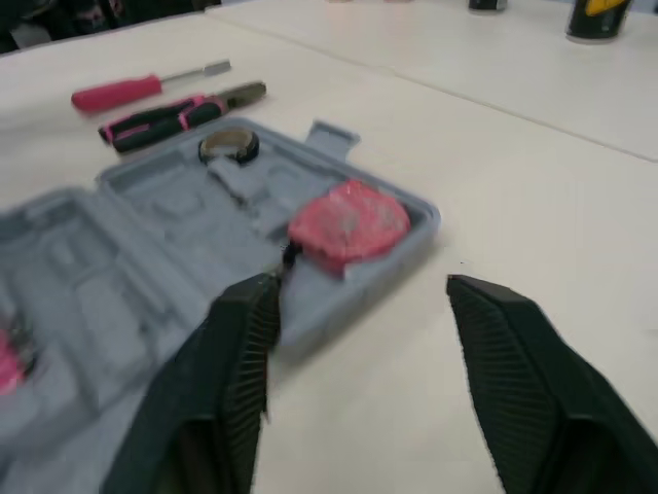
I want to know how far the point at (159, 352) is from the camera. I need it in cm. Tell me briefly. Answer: The point at (159, 352) has a depth from the camera of 16.7 cm.
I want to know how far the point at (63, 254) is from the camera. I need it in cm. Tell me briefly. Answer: The point at (63, 254) has a depth from the camera of 23.4 cm.
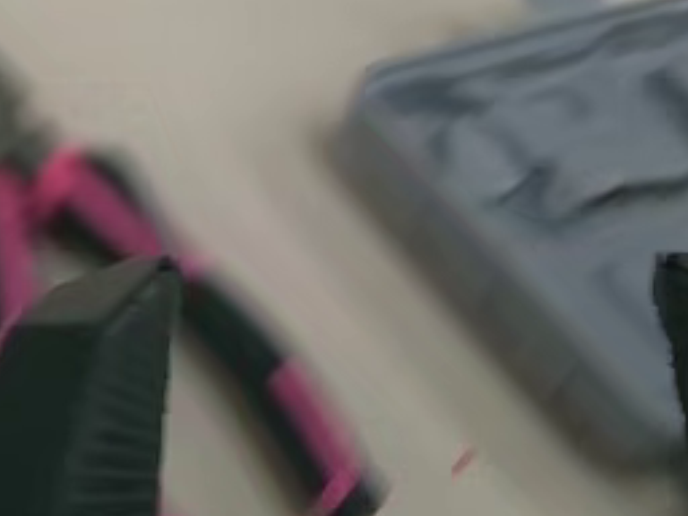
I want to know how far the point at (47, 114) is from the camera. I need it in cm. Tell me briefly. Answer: The point at (47, 114) has a depth from the camera of 23.2 cm.
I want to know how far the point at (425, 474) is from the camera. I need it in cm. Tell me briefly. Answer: The point at (425, 474) has a depth from the camera of 20.9 cm.
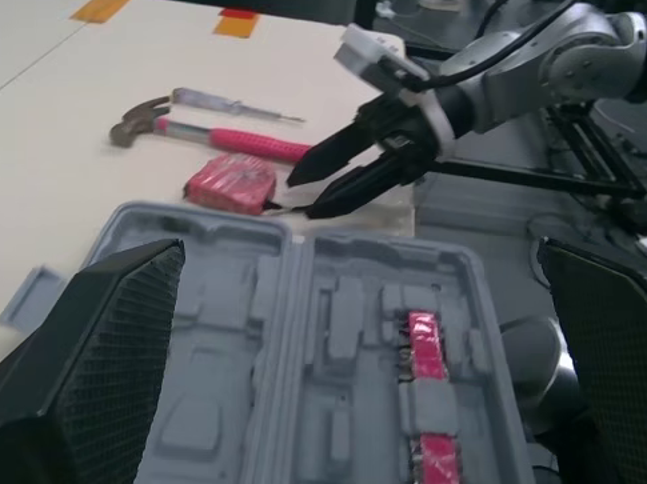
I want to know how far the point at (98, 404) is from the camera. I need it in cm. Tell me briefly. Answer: The point at (98, 404) has a depth from the camera of 6.5 cm.
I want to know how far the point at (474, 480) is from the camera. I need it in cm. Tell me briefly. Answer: The point at (474, 480) has a depth from the camera of 25.7 cm.
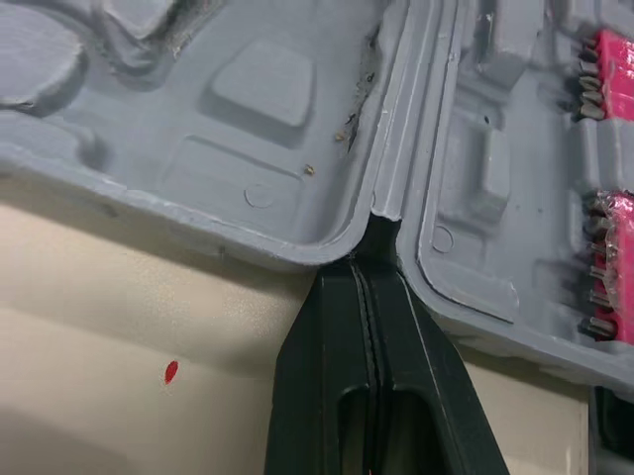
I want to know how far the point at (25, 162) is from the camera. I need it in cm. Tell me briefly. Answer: The point at (25, 162) has a depth from the camera of 7.4 cm.
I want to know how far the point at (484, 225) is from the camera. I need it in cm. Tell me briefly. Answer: The point at (484, 225) has a depth from the camera of 11.3 cm.
